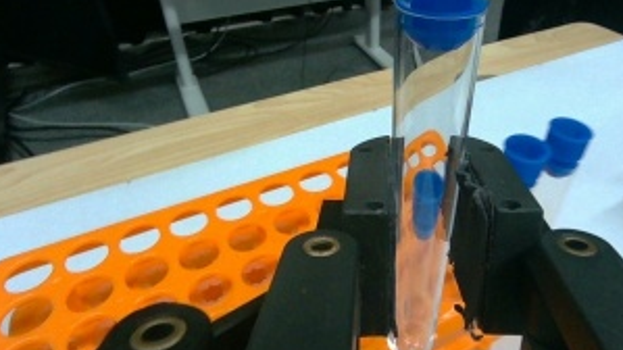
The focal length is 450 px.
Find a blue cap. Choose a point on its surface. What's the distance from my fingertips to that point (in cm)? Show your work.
Where the fingertips would meet: pixel (417, 191), depth ≈ 11.4 cm
Blue cap: pixel (571, 134), depth ≈ 16.8 cm
Ahead = object depth - fingertip depth = 16.8 - 11.4 = 5.4 cm
Right of the fingertips ≈ 6.2 cm
Down from the fingertips ≈ -1.7 cm
Distance = sqrt(ahead^2 + right^2 + down^2) = sqrt(5.4^2 + 6.2^2 + (-1.7)^2) = 8.4 cm
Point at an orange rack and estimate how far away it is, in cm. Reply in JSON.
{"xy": [192, 253], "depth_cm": 21.0}
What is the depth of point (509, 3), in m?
1.531
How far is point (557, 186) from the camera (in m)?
0.182
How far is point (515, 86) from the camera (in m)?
0.438
